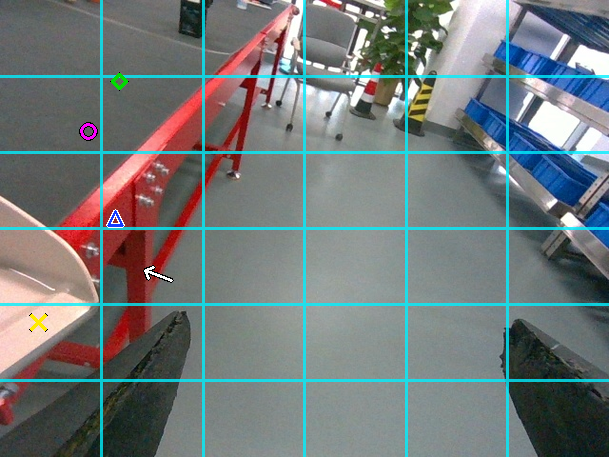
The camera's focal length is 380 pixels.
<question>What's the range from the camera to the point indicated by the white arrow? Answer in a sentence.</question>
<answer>Its depth is about 0.779 m.</answer>
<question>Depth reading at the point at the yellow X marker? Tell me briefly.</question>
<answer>About 0.219 m from the camera.</answer>
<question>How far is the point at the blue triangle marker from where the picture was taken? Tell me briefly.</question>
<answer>0.555 m or so.</answer>
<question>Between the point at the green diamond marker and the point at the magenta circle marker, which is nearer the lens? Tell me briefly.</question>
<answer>Looks like the point at the magenta circle marker.</answer>
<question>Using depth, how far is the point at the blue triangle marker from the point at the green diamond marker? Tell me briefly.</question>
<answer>Looks like 0.493 m.</answer>
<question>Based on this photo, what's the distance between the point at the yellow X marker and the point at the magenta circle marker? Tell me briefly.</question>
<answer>Best guess: 0.553 m.</answer>
